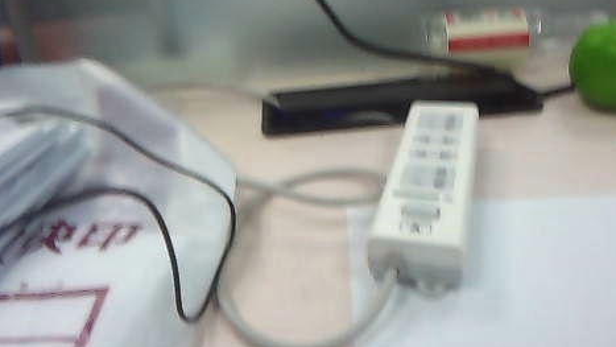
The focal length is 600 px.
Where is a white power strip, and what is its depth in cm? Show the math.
Pixel: (418, 234)
Edge pixels: (382, 191), (470, 200)
Size in the image = √((470 - 382)² + (200 - 191)²) = 88 px
True size ≈ 5.5 cm
Distance from the camera = focal length · true size / size in the image = 600 · 5.5 / 88 = 37.5 cm
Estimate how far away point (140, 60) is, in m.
0.673
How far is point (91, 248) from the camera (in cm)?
36.5
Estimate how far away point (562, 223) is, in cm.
40.2
